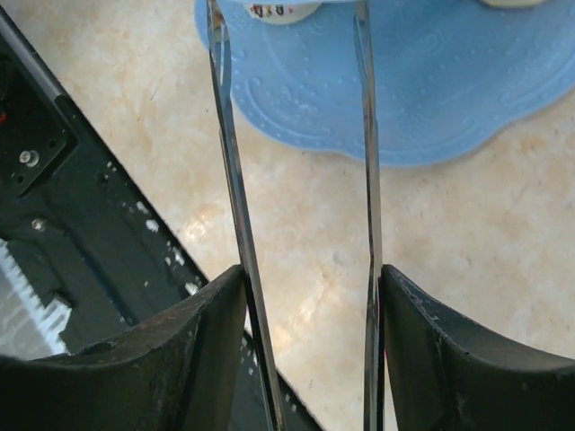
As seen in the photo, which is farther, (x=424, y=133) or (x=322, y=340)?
(x=322, y=340)

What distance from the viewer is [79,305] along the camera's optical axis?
0.990 feet

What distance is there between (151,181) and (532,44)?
269 millimetres

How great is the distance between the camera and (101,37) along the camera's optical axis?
332mm

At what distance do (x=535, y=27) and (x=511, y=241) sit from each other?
127mm

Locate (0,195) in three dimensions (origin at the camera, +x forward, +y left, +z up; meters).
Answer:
(0.340, 0.235, 0.017)

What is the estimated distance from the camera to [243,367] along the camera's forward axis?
257 millimetres

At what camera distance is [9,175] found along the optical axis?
33.6cm

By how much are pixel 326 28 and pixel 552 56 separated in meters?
0.139

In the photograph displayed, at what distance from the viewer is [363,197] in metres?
0.244

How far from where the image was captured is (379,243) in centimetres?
23.8

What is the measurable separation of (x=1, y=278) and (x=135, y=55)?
209 millimetres

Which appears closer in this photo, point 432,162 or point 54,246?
point 432,162

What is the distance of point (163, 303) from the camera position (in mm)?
283

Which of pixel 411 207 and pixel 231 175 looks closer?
pixel 411 207

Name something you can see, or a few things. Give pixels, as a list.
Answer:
- donut (280, 9)

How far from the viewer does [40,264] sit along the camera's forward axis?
317mm

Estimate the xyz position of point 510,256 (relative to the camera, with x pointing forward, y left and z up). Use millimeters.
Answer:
(211, -128, -24)
